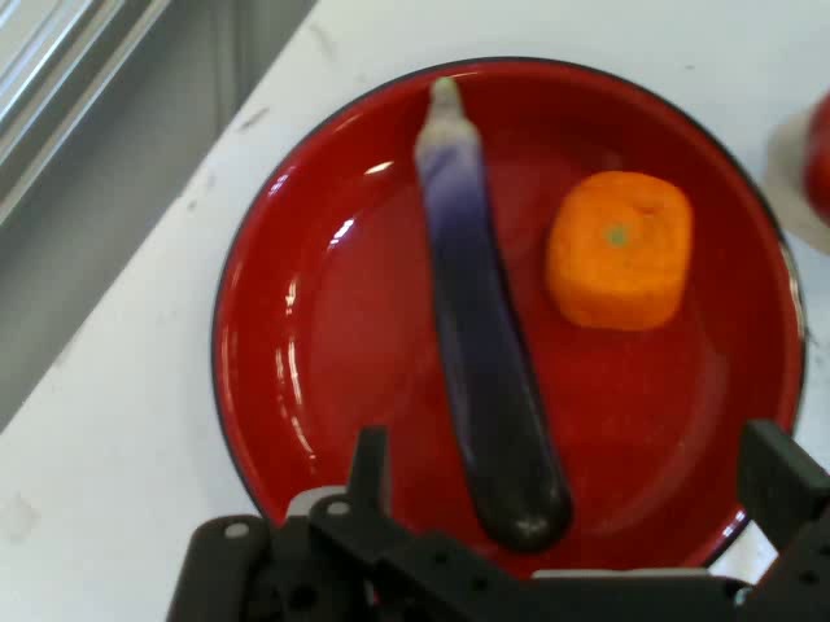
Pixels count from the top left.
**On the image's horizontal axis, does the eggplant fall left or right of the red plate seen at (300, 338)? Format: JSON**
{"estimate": "right"}

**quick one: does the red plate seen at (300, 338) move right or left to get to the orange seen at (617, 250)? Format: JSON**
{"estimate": "right"}

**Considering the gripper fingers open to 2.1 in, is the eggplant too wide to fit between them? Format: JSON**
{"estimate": false}

